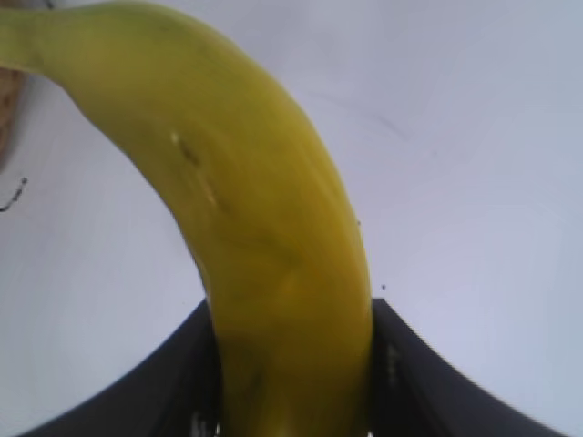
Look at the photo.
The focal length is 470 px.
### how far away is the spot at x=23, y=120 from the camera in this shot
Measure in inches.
13.0 inches.

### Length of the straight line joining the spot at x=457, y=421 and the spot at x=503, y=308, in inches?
11.8 inches.

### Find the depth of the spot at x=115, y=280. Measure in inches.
12.9 inches.

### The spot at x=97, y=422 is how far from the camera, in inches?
2.6 inches.

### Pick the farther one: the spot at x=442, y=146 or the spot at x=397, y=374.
The spot at x=442, y=146.

